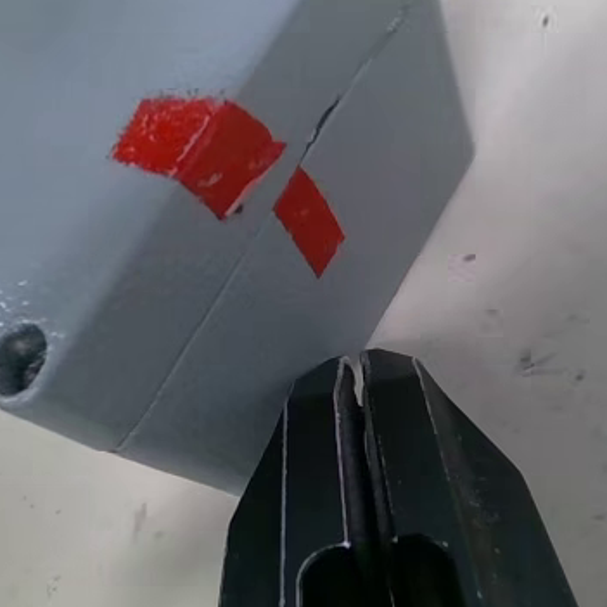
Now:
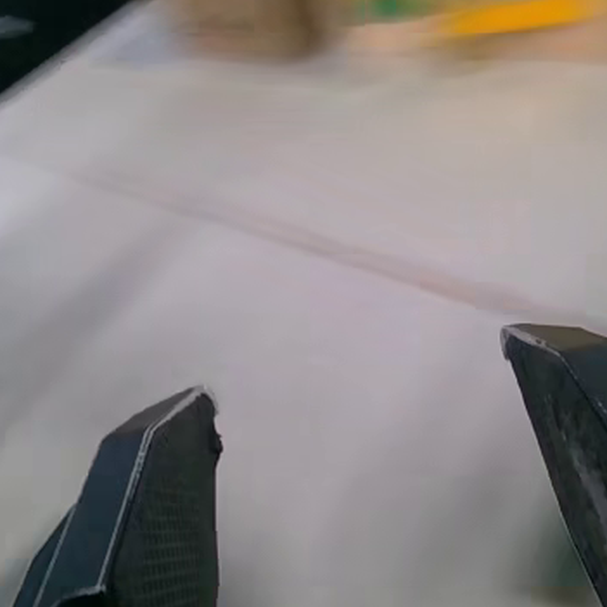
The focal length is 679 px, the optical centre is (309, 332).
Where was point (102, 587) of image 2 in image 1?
on the gripper
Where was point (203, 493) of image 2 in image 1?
on the gripper
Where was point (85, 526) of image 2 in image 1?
on the gripper
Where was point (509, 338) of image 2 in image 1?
on the gripper
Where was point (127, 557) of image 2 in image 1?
on the gripper
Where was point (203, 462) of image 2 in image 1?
on the gripper
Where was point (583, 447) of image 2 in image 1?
on the gripper
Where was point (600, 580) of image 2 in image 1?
on the gripper
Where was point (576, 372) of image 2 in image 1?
on the gripper
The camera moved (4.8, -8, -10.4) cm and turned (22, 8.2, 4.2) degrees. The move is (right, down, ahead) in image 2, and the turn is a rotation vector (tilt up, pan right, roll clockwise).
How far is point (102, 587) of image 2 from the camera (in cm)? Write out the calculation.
Same point in image 1: it moves with the camera, so can't triangulate
Estimated depth: about 6.2 cm
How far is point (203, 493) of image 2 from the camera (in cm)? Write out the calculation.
Same point in image 1: it moves with the camera, so can't triangulate
Estimated depth: about 9.3 cm
